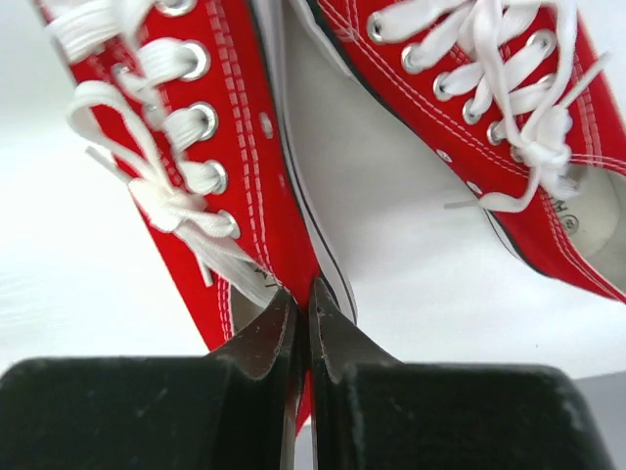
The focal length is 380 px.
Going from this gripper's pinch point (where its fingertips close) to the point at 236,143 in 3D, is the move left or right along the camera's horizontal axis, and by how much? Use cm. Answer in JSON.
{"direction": "left", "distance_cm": 1.9}

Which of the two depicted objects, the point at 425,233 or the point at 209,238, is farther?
the point at 425,233

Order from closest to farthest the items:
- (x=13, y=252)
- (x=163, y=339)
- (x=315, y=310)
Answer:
(x=315, y=310)
(x=13, y=252)
(x=163, y=339)

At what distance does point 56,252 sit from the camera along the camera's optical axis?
22.6 centimetres

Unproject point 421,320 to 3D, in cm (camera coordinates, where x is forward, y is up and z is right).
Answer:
(26.4, -5.7, 7.5)

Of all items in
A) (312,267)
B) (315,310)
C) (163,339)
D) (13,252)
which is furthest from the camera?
(163,339)

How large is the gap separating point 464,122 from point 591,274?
99 millimetres

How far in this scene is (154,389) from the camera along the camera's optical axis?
0.032 m

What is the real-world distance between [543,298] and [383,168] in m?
0.153

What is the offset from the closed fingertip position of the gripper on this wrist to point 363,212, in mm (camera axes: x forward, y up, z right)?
(75, 35, 33)

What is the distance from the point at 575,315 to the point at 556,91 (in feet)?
0.664

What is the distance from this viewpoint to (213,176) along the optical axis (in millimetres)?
114

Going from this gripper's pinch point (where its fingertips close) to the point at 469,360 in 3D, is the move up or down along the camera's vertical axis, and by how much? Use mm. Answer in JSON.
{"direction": "down", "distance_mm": 71}

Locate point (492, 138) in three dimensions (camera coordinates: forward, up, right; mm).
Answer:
(149, 39, 70)

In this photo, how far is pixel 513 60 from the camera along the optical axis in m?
0.137

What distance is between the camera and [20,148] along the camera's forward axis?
197mm

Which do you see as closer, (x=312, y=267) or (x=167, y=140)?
(x=167, y=140)

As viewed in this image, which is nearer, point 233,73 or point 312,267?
point 233,73

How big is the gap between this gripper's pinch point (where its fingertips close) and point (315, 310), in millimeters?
41

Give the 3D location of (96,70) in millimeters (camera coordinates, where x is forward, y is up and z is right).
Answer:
(111, 49, -63)

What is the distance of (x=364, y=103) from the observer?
19.6 cm

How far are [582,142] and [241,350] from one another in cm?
15.1

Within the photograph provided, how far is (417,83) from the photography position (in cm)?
14.5

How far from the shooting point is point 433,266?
0.802 ft

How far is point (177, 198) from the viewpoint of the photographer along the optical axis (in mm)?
118

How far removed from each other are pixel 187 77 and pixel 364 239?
149 millimetres

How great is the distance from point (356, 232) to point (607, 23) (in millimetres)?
162
